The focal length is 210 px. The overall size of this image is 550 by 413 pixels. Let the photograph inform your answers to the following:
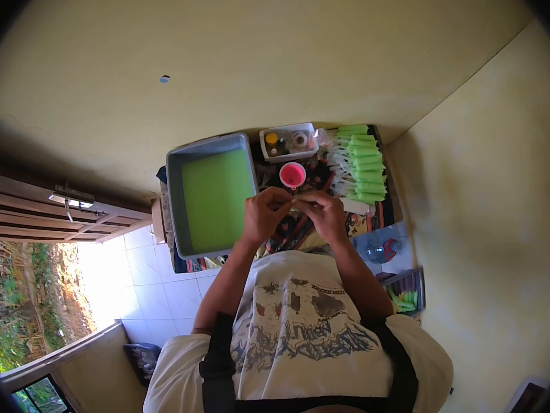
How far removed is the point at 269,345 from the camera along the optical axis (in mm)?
254

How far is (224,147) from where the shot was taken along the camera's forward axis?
2.454 feet

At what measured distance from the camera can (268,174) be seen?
791 millimetres

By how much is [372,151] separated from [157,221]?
3.864 ft

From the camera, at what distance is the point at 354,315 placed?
33.5 cm

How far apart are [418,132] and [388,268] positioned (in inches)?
38.96

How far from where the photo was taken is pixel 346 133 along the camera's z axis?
817mm

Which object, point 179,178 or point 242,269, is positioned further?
point 179,178

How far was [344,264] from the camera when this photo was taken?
1.418ft

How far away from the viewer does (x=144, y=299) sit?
4.549ft

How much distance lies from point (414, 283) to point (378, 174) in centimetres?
84.4

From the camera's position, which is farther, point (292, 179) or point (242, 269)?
point (292, 179)

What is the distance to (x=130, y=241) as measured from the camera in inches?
56.32

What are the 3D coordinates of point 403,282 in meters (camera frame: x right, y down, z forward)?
(0.816, 0.479, 1.104)

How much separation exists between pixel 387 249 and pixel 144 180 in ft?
4.145

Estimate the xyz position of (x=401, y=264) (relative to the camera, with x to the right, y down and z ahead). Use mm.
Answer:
(862, 394, 1213)

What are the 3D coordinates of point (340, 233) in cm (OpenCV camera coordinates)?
(13.8, 5.6, 42.8)

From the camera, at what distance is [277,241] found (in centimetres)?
76.9

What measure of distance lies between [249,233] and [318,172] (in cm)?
49.7

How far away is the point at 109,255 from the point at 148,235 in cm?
55.6
